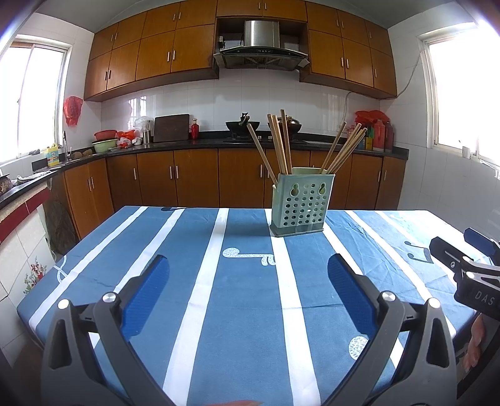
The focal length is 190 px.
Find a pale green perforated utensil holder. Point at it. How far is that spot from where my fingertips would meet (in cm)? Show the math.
Where the fingertips would meet: at (249, 254), depth ≈ 13.1 cm
Pale green perforated utensil holder: at (301, 195), depth ≈ 39.5 cm
Ahead = object depth − fingertip depth = 39.5 − 13.1 = 26.4 cm
Right of the fingertips ≈ 10.9 cm
Down from the fingertips ≈ -5.3 cm
Distance = √(ahead² + right² + down²) = √(26.4² + 10.9² + (-5.3)²) = 29.0 cm
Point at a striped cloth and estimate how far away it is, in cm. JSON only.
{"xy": [249, 317], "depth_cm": 22.3}
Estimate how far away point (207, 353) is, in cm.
16.7
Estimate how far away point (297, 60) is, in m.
1.406
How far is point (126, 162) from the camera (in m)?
1.482
